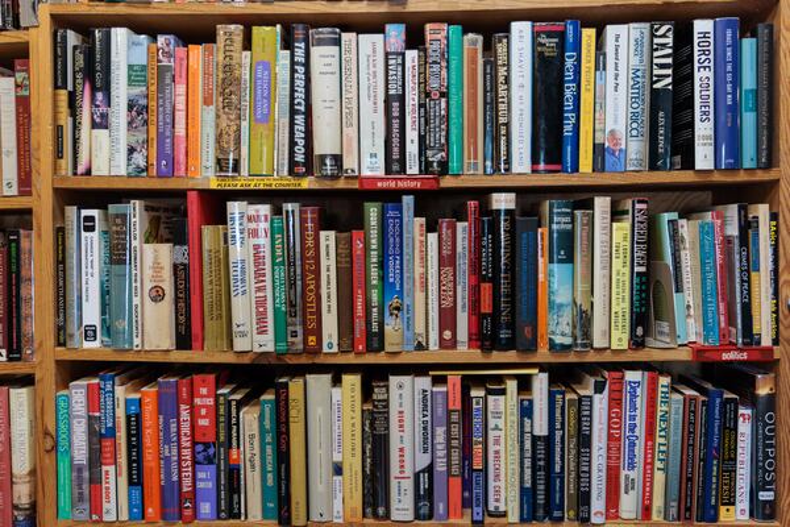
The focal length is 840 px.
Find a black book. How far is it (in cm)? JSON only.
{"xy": [300, 100], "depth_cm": 132.8}
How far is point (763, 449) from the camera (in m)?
1.322
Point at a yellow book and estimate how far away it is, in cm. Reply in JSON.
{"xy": [352, 447], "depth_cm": 134.9}
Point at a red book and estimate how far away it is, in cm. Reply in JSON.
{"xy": [195, 220], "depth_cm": 134.2}
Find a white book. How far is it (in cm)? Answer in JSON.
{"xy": [602, 270], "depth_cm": 132.5}
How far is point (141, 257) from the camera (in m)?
1.345
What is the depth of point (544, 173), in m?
1.323
